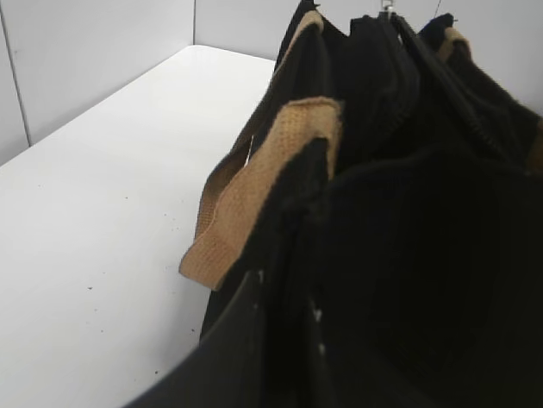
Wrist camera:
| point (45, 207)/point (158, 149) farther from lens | Point (158, 149). |
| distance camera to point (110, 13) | 505mm. |
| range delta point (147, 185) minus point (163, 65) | -228mm. |
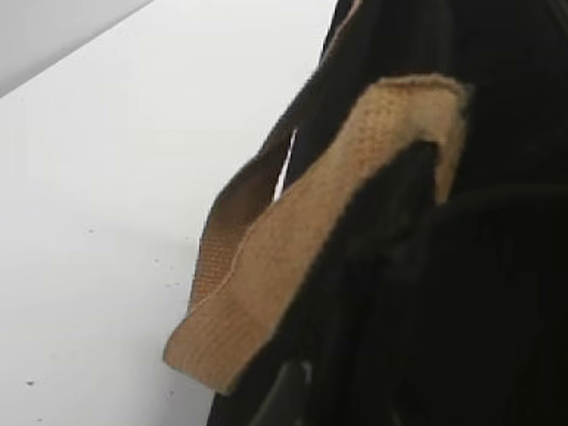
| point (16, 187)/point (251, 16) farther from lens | Point (251, 16). |
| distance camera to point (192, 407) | 304mm. |
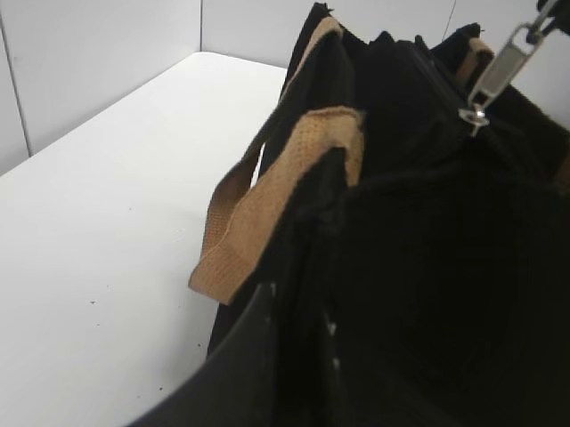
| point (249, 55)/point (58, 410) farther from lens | Point (249, 55). |
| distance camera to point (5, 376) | 242mm. |
